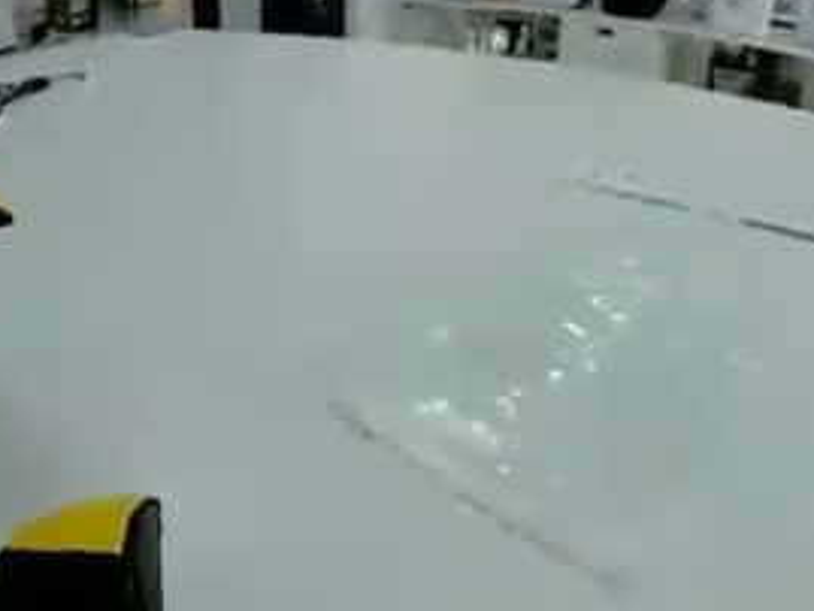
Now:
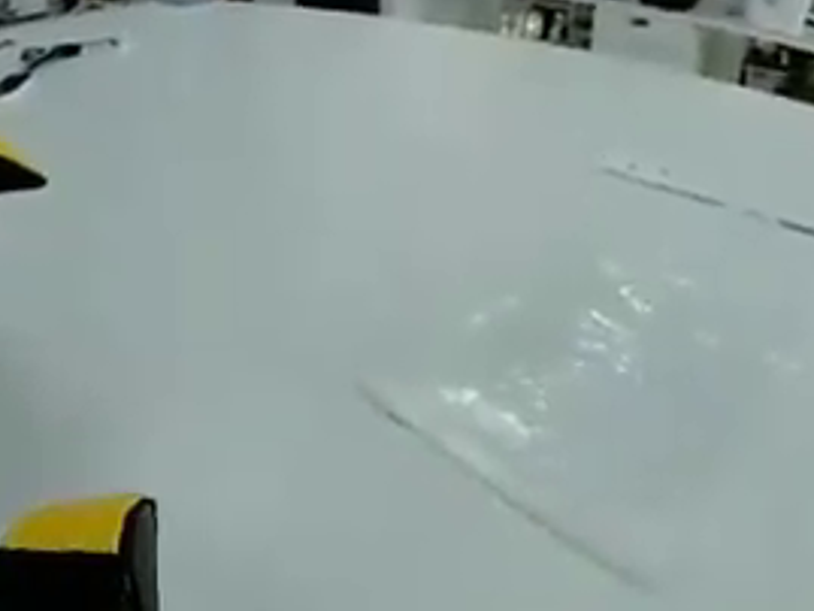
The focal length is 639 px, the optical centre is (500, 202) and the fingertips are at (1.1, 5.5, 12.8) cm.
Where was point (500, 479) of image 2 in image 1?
[471, 487]
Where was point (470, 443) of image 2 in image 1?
[440, 453]
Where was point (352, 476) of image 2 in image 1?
[328, 489]
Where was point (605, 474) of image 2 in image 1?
[579, 478]
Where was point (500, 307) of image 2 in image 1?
[468, 320]
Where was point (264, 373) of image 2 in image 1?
[238, 394]
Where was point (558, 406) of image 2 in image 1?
[529, 414]
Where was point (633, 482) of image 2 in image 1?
[607, 485]
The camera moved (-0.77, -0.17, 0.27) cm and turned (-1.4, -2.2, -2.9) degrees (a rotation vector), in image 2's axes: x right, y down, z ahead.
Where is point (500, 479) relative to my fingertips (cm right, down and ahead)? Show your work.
In image 1: (471, 487)
Lens distortion: too large to triangulate
Estimated depth ≈ 25.2 cm
Right of the camera ≈ 0.0 cm
Down from the camera ≈ 11.7 cm
From the fingertips = (right, down, depth) − fingertips = (0.0, 11.7, 25.2) − (1.1, 5.5, 12.8) = (-1.1, 6.2, 12.4) cm
Would closing now pinch that exact spot? no
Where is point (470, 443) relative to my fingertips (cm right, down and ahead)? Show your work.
In image 1: (440, 453)
Lens distortion: too large to triangulate
Estimated depth ≈ 27.1 cm
Right of the camera ≈ -1.3 cm
Down from the camera ≈ 10.8 cm
From the fingertips = (right, down, depth) − fingertips = (-1.3, 10.8, 27.1) − (1.1, 5.5, 12.8) = (-2.4, 5.3, 14.3) cm
Would closing now pinch that exact spot? no
